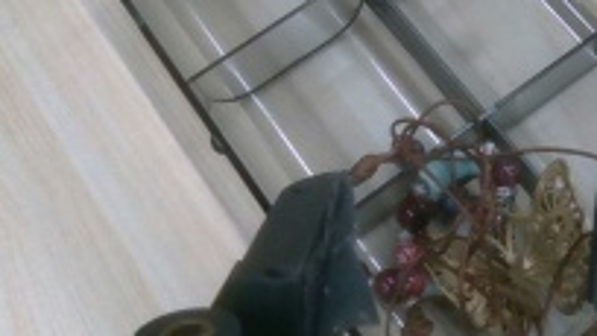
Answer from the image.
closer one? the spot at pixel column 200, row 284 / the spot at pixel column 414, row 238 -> the spot at pixel column 414, row 238
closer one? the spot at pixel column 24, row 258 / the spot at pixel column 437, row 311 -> the spot at pixel column 437, row 311
